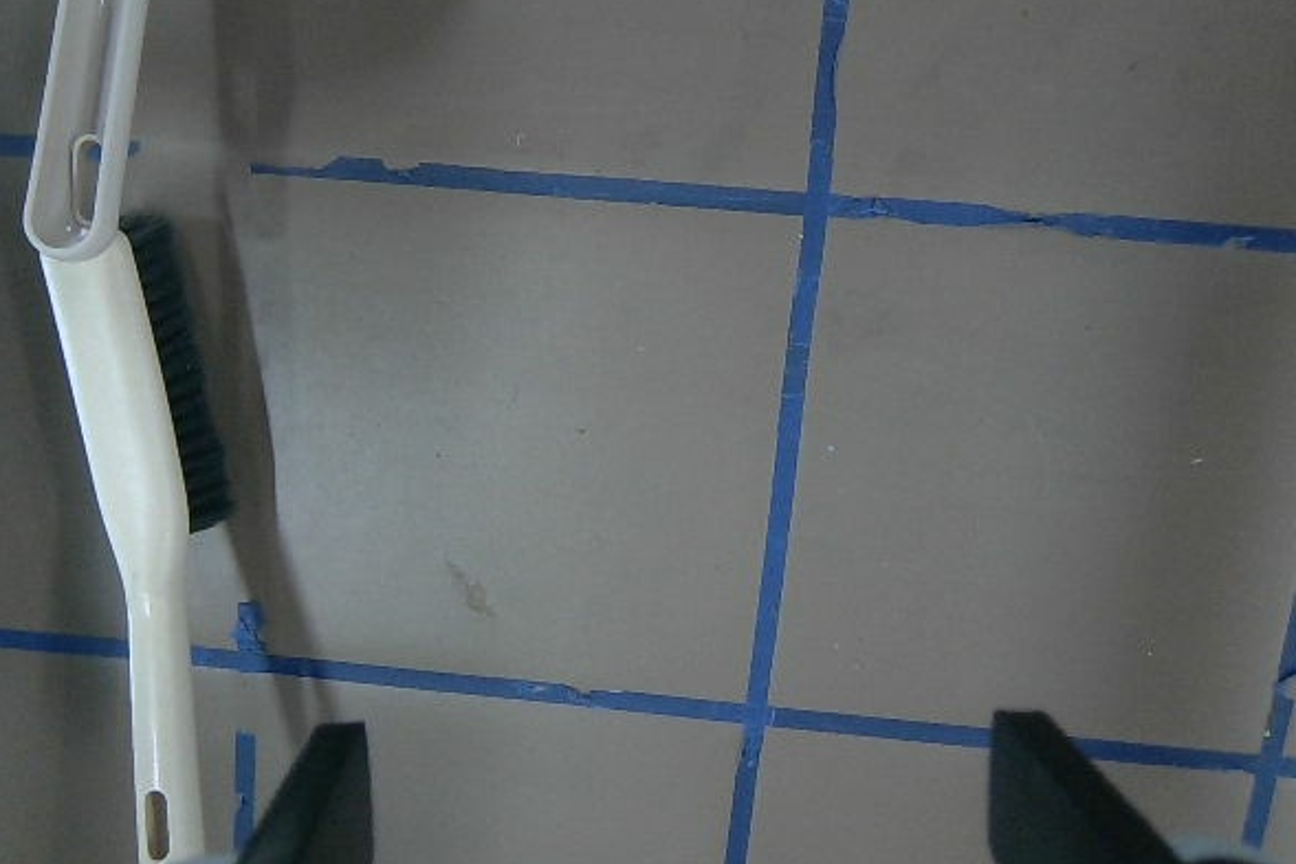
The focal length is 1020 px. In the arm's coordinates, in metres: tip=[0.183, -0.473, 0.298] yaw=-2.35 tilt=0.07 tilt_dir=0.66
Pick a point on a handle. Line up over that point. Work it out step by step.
Handle: pixel (91, 89)
Spot straight below the gripper: (669, 431)
Gap right in the picture: about -0.213 m
Gap up in the picture: about 0.146 m
Picture right, in the arm's axes = (cos(yaw), sin(yaw)) = (cos(-2.35), sin(-2.35)) = (-0.703, -0.711)
Picture up, in the arm's axes = (-sin(yaw), cos(yaw)) = (0.711, -0.703)
Move = gap right * picture right + gap up * picture up = -0.213 * (-0.703, -0.711) + 0.146 * (0.711, -0.703) = (0.254, 0.049) m
Target = tip + move = (0.183, -0.473) + (0.254, 0.049) = (0.437, -0.424) m
Length of the move = sqrt(0.254^2 + 0.049^2) = 0.259 m
Lined up to begin with (within 0.02 m)? 0.259 >= 0.02, so no
